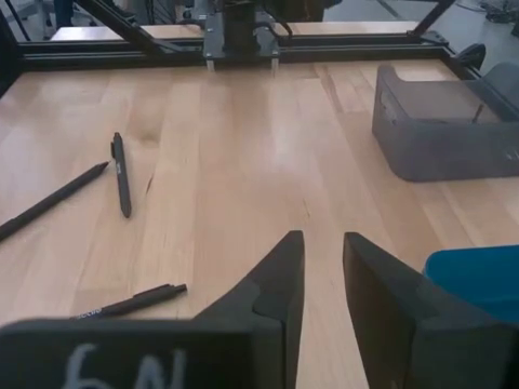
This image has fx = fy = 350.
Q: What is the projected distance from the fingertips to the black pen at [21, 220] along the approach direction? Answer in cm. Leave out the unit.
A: 20.6
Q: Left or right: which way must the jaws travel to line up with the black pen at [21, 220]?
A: left
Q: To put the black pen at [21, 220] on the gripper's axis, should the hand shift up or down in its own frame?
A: down
